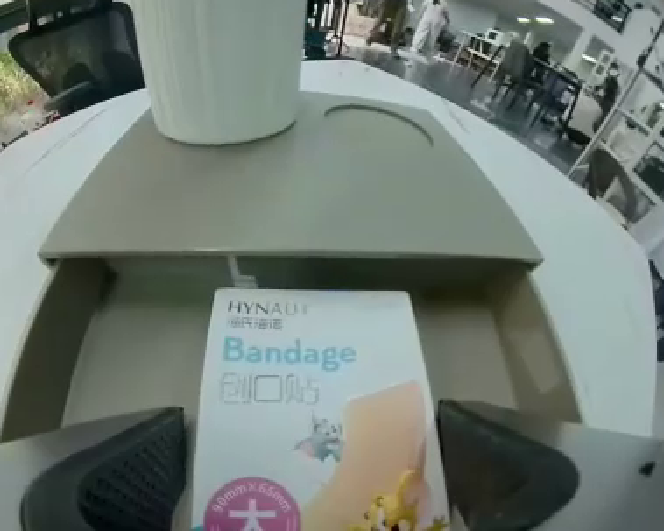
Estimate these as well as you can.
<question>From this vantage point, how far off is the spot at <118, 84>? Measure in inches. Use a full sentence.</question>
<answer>Seen from the camera, the spot at <118, 84> lies at a depth of 29.4 inches.</answer>
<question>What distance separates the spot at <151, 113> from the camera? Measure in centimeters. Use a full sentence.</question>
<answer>From the viewpoint of this photo, the spot at <151, 113> is 16.1 centimeters away.</answer>
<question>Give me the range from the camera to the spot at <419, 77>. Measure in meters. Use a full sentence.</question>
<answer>In camera coordinates, the spot at <419, 77> has a depth of 2.760 meters.</answer>
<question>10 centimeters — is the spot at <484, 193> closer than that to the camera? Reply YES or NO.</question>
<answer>NO.</answer>
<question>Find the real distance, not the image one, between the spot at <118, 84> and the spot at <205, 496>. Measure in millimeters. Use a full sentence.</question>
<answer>The Euclidean distance from the spot at <118, 84> to the spot at <205, 496> measures 1310 millimeters.</answer>
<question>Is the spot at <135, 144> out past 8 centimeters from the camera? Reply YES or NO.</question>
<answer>YES.</answer>
